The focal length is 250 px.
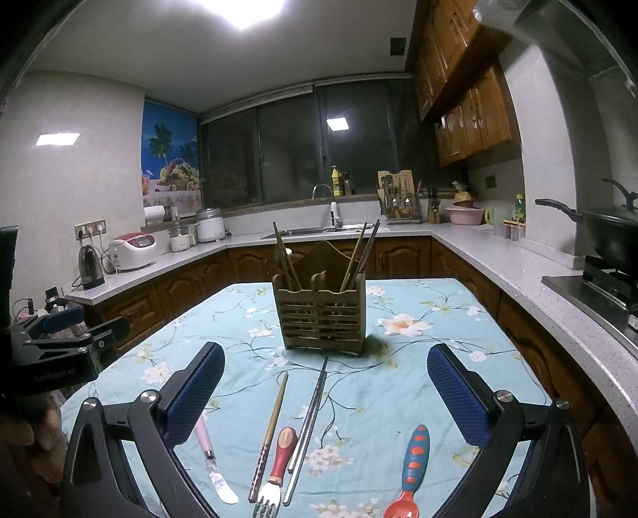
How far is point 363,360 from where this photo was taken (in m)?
0.356

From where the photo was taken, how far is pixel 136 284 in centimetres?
90.4

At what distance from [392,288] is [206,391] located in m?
0.593

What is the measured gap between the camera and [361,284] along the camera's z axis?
0.363 m

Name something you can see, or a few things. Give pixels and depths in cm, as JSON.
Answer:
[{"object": "fork", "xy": [277, 464], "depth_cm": 18.6}, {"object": "caddy", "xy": [321, 317], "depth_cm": 37.7}, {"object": "tabletop", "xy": [419, 359], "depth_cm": 33.7}]

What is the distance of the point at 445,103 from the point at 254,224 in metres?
1.862

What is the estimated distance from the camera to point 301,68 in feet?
5.183

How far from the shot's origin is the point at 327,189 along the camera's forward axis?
6.689ft

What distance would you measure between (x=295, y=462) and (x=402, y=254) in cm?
130.9

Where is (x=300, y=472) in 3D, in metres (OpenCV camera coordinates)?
(-0.022, 0.196, 0.180)

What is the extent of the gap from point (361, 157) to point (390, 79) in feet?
2.845

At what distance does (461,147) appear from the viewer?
3.892 feet

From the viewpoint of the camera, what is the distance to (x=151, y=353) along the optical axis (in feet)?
1.290

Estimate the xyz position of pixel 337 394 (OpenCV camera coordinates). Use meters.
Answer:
(0.018, 0.158, 0.292)

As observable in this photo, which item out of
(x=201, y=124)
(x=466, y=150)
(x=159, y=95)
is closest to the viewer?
(x=466, y=150)

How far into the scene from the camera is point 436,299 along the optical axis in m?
0.527

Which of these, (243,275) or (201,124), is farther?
(201,124)
